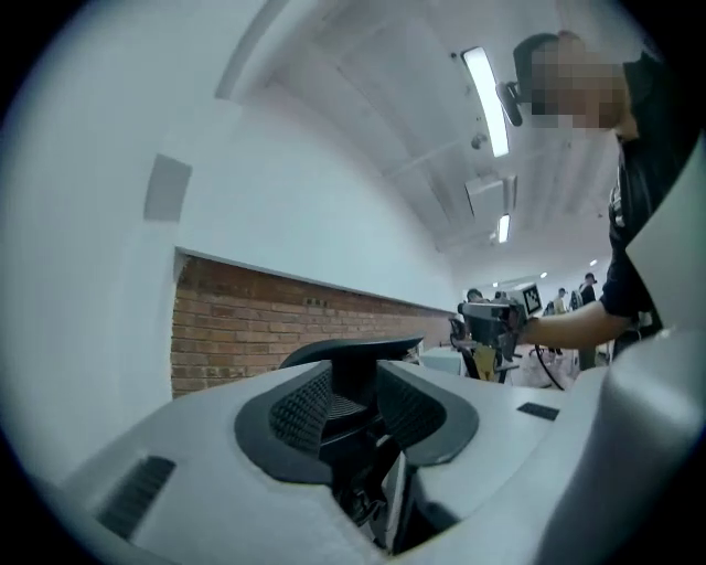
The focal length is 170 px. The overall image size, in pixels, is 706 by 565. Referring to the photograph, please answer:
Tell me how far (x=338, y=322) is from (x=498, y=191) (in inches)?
105.43

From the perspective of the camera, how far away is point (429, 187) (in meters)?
2.293

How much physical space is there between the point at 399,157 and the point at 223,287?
234.6 cm

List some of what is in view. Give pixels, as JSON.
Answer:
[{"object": "backrest", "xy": [351, 351]}]

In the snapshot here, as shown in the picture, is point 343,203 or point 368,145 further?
point 368,145

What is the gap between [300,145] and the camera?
3.489 ft

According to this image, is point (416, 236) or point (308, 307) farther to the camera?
point (416, 236)

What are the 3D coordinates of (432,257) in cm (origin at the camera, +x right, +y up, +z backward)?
(161.3, 41.8, -320.7)

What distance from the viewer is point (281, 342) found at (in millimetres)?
868

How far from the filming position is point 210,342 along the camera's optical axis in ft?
1.970

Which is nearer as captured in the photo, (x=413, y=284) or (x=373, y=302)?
(x=373, y=302)

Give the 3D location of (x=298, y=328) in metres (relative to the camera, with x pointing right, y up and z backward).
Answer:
(-0.337, -0.306, -0.963)

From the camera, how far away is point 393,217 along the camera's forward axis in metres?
2.081

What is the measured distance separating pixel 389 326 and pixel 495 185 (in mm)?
2320

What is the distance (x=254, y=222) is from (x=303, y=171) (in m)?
0.589

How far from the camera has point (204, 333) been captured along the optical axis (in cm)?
59.0

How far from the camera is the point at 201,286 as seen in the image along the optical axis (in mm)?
616

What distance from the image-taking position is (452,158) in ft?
6.261
